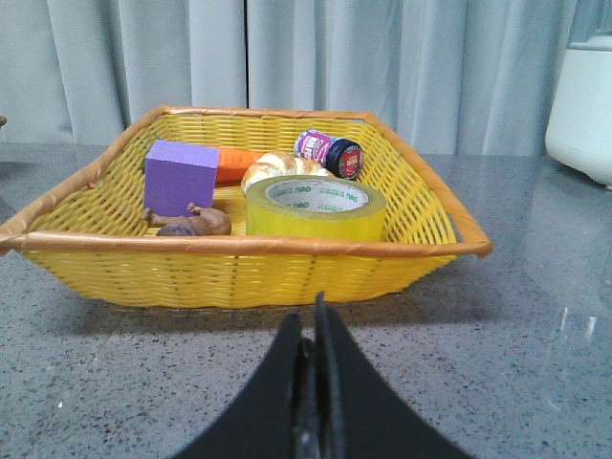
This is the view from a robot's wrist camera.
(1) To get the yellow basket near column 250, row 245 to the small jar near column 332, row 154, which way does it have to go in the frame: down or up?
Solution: up
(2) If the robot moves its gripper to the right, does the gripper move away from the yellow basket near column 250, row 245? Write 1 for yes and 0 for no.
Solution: 1
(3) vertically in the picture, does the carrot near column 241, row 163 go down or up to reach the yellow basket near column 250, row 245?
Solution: down
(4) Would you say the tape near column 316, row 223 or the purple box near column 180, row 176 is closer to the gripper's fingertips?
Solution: the tape
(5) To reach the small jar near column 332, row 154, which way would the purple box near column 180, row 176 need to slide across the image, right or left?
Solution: right
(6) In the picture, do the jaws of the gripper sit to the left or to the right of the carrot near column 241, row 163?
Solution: right
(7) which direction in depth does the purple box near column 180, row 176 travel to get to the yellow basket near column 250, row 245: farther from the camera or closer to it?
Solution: closer
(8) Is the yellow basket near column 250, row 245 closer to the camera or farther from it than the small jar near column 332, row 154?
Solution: closer
